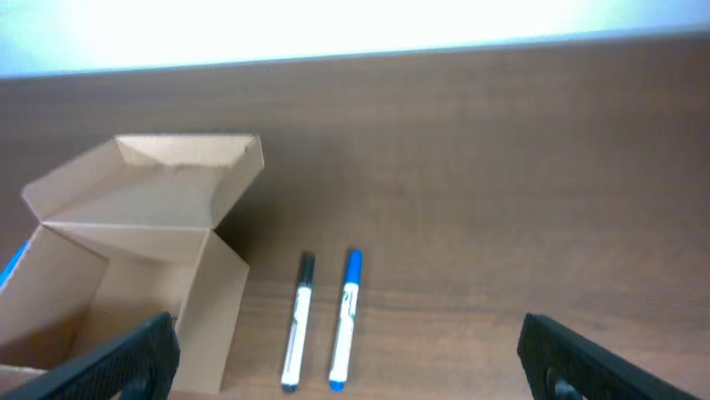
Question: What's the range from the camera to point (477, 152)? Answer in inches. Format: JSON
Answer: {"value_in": 18.2}

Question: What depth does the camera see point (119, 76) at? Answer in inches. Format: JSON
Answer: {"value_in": 25.4}

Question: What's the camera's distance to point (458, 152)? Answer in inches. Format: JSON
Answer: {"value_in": 18.3}

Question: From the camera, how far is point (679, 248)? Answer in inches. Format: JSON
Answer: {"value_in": 14.6}

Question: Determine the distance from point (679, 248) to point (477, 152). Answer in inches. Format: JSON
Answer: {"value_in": 9.0}

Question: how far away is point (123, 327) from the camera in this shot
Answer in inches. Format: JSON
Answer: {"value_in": 15.8}

